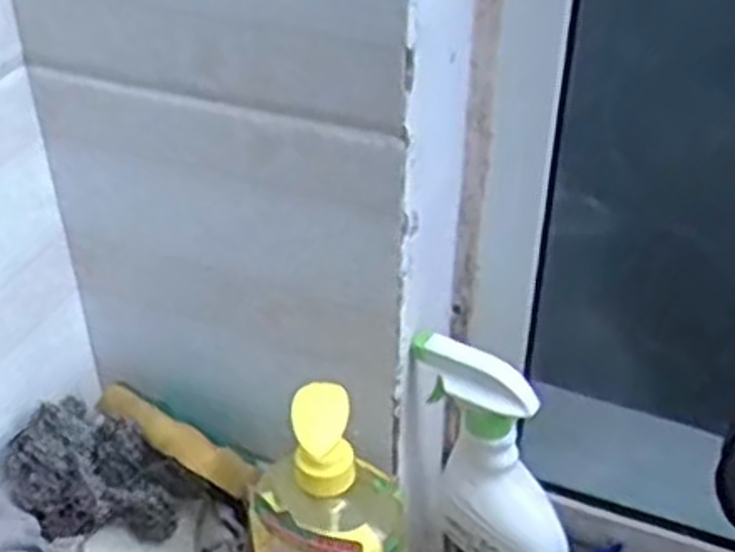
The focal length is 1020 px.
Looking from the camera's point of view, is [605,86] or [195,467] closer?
[195,467]

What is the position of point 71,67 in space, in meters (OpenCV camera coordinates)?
(-0.177, -0.124, 0.613)

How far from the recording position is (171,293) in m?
0.70

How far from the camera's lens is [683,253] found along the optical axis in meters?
1.22

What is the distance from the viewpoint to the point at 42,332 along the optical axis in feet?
2.36

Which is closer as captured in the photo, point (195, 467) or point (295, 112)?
point (295, 112)

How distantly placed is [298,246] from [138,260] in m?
0.13

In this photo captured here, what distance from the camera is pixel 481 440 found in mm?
669

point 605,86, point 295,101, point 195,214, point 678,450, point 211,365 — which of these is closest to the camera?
point 295,101

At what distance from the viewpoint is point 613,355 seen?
943mm

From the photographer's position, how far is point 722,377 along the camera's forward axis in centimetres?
110.1

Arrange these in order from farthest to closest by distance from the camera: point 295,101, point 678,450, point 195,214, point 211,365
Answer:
1. point 678,450
2. point 211,365
3. point 195,214
4. point 295,101

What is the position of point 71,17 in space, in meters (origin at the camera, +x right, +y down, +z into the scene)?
(-0.170, -0.148, 0.591)

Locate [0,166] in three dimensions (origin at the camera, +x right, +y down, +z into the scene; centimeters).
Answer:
(-22.9, -6.8, 63.5)

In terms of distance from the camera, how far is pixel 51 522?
2.295 ft

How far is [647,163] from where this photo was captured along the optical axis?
114.7 cm

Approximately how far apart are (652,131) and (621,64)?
0.14 meters

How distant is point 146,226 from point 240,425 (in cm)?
17.6

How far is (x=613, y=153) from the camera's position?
1180 millimetres

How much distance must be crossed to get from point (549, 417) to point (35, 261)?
477mm

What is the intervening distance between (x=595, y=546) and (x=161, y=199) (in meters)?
0.45

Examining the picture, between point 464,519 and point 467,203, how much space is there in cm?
22.4
